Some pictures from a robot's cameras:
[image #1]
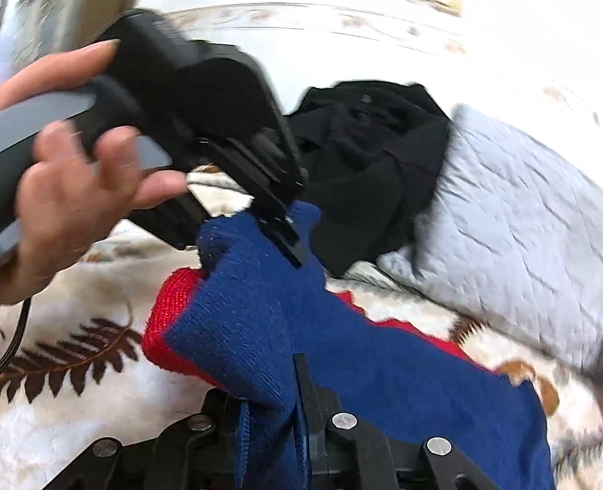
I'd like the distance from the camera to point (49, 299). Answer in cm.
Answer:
20.4
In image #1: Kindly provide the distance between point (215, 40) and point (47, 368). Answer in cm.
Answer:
104.4
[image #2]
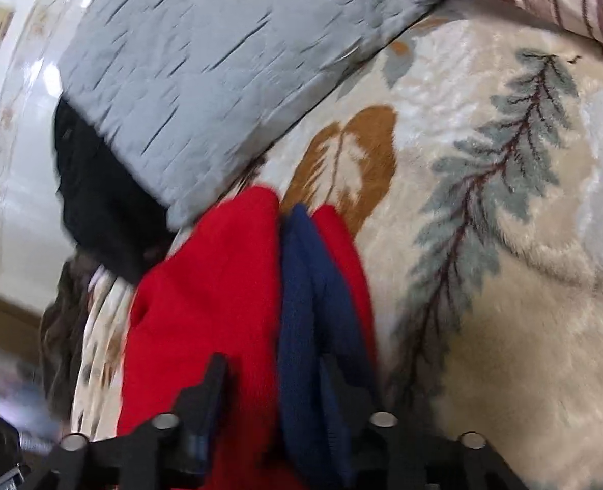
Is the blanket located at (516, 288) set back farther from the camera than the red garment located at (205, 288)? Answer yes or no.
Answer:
no
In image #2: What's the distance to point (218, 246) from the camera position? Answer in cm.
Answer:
17.1
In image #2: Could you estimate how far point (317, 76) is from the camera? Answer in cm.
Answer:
27.7
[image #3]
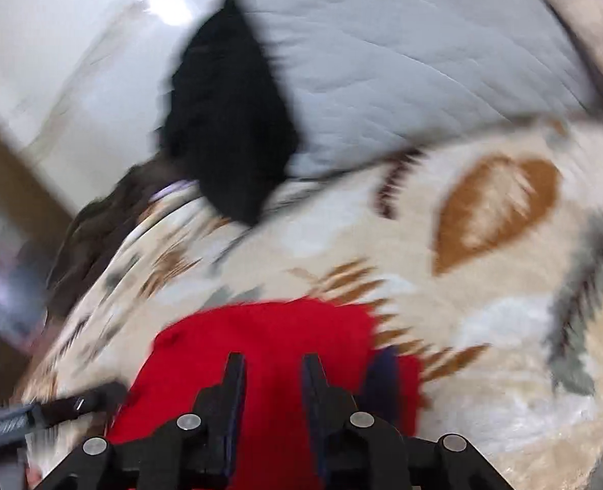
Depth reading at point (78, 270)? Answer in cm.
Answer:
64.4
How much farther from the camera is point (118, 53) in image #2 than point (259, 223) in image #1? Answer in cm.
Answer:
10.1
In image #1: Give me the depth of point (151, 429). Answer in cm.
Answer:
15.8
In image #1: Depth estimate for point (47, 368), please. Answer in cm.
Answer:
15.9
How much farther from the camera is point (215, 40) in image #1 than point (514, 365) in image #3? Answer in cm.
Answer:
70.7
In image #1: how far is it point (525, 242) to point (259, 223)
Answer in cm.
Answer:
43.9
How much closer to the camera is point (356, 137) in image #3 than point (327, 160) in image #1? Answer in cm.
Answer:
15.0
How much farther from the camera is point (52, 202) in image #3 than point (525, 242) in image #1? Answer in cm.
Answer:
56.9
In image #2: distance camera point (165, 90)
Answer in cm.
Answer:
29.6
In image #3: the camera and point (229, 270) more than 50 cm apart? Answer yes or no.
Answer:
no
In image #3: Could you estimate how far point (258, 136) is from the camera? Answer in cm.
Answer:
41.1
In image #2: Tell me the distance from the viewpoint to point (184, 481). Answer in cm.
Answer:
5.4
